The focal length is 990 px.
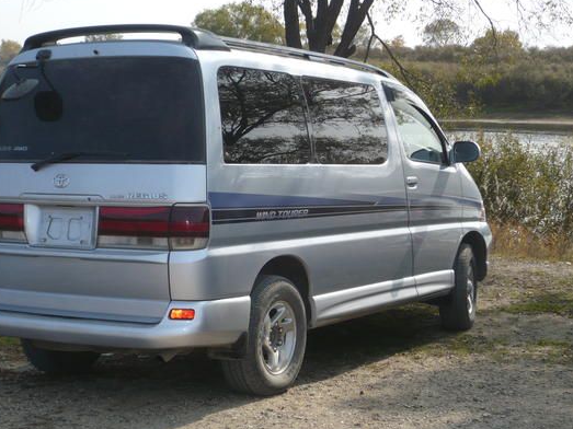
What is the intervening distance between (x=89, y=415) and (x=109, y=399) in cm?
37

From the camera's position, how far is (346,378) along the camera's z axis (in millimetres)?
6839

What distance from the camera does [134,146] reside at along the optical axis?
18.1 feet

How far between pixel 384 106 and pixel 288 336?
2111mm

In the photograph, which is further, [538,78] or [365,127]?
[538,78]

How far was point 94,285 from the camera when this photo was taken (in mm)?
5483

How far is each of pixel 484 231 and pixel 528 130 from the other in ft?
56.9

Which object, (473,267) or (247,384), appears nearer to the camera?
(247,384)

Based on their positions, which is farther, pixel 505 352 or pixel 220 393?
pixel 505 352

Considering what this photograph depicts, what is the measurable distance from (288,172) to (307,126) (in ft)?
1.52

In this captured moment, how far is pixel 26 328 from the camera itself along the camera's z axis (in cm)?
567

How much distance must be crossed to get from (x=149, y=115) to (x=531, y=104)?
31321 mm

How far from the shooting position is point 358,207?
22.6 ft

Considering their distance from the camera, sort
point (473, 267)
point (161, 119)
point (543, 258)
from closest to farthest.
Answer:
1. point (161, 119)
2. point (473, 267)
3. point (543, 258)

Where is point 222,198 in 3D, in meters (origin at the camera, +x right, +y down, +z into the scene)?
(-0.36, -0.09, 5.55)

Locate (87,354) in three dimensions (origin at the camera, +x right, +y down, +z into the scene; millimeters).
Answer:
(-1375, 963, 6819)

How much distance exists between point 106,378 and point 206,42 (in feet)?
7.98

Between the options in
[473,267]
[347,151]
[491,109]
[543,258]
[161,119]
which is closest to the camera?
[161,119]

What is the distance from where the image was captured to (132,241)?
540cm

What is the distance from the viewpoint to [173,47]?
567 centimetres

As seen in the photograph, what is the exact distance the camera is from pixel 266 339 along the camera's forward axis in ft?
19.9

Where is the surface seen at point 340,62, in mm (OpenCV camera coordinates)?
(395, -1117, 7286)

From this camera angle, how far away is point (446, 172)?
8.23 m
